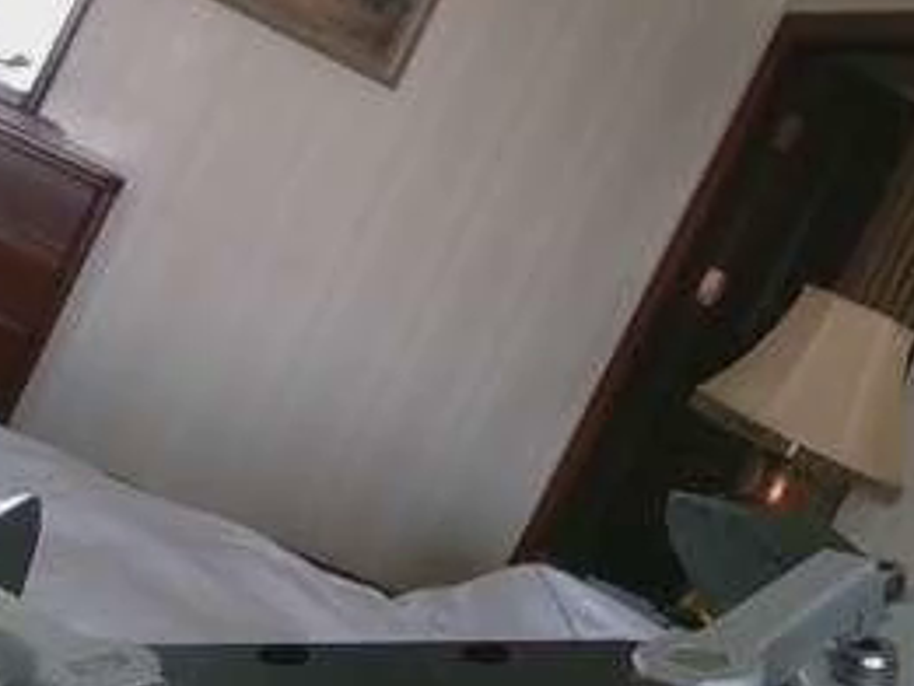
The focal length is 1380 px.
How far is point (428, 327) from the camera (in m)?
3.733
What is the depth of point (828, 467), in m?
2.520
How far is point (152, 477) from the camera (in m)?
3.634
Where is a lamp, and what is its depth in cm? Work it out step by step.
Pixel: (810, 397)
Opposite edges: (695, 392), (901, 408)
Span in pixels = √((901 − 695)² + (408 − 392)²) = 207 px
Physical span ≈ 36.6 cm
Distance from the camera = focal length × physical span ÷ span in pixels = 1380 × 36.6 ÷ 207 = 244.0 cm
